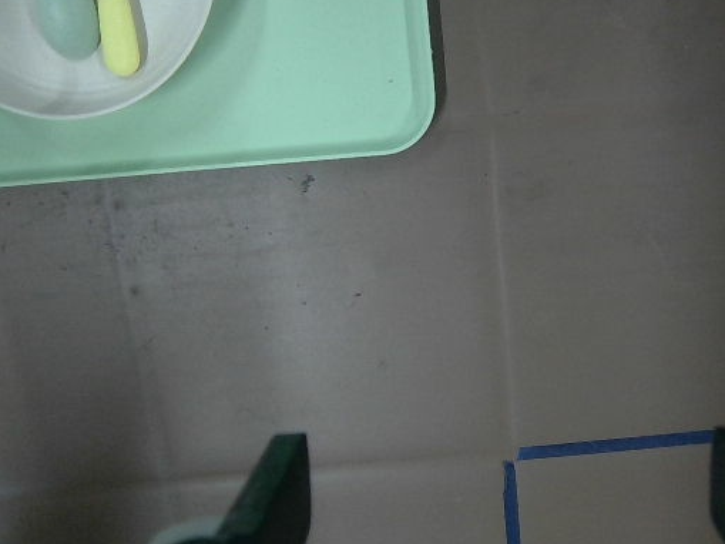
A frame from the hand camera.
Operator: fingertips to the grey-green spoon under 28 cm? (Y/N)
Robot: N
